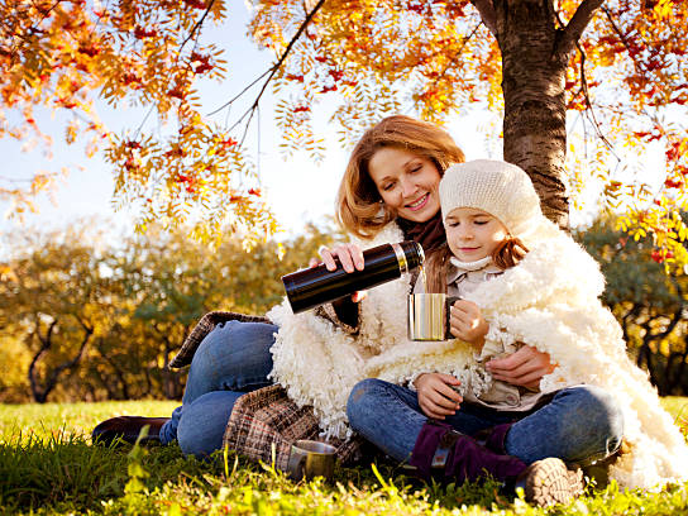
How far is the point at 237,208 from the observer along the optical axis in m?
4.43

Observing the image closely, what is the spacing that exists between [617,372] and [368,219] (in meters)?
1.34

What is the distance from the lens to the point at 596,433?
5.88ft

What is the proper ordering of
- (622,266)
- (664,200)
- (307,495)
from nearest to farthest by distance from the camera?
(307,495)
(664,200)
(622,266)

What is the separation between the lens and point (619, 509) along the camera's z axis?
1.57 metres

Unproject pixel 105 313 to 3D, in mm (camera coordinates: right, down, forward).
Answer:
(-7557, 1744, 18315)

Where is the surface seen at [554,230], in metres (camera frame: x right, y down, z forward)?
(0.91, -0.12, 2.48)

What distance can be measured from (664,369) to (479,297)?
63.4 feet

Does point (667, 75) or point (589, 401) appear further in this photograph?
point (667, 75)

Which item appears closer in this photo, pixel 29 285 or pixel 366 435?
pixel 366 435

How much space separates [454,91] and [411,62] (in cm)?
54

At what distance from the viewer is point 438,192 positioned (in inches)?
104

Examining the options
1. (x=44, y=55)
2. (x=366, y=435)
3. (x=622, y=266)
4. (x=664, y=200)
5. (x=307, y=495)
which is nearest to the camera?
(x=307, y=495)

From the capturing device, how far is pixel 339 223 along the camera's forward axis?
309 centimetres

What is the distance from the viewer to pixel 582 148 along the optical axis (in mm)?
5377

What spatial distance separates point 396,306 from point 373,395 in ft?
1.58

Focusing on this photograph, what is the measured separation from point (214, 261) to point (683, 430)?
13.9m

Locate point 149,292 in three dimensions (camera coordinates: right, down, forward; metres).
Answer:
(-5.67, 1.02, 16.87)

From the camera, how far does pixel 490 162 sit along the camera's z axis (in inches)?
91.1

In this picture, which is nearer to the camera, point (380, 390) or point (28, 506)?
point (28, 506)

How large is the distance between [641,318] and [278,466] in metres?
18.2

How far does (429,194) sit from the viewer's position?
2662 millimetres

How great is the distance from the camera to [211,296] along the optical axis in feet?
52.7
